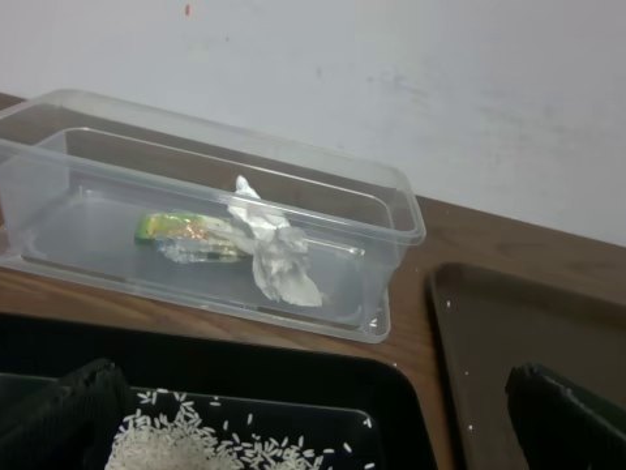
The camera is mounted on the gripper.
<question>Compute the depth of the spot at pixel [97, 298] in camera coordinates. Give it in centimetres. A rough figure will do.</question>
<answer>Approximately 32 cm.</answer>
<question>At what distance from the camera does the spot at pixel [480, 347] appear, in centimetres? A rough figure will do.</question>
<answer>Approximately 37 cm.</answer>
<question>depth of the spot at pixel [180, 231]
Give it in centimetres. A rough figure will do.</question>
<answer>Approximately 31 cm.</answer>
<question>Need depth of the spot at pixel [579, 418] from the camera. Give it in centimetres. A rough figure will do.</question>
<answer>Approximately 7 cm.</answer>
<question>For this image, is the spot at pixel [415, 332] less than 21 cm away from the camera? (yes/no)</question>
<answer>No.</answer>
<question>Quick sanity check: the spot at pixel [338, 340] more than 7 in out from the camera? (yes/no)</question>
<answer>Yes.</answer>
